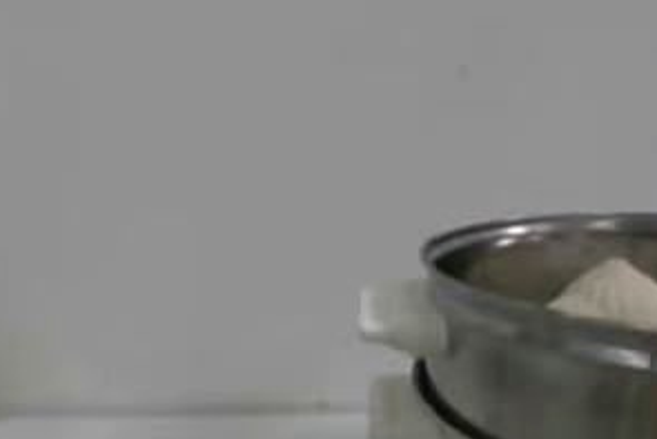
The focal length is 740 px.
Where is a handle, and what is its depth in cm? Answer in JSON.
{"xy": [399, 319], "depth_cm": 38.2}
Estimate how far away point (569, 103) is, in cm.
66.2
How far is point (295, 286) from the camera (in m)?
0.713
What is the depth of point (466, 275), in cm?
46.3
